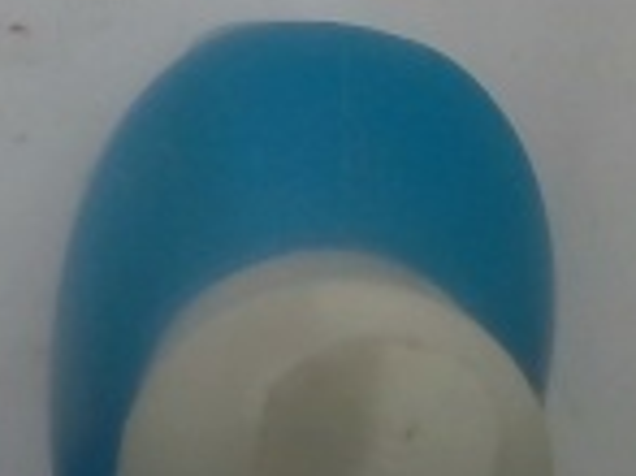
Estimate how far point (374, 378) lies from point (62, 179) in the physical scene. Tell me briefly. Around 7.9 inches.
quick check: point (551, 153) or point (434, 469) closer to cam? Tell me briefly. Point (434, 469), I think.
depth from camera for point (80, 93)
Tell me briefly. Depth: 9.6 inches.
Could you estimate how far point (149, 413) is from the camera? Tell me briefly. About 2.7 inches from the camera.
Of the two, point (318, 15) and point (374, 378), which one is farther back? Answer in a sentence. It's point (318, 15).
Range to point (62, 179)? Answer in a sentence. It's roughly 9.7 inches from the lens.
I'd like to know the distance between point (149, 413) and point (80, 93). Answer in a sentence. It's about 7.4 inches.
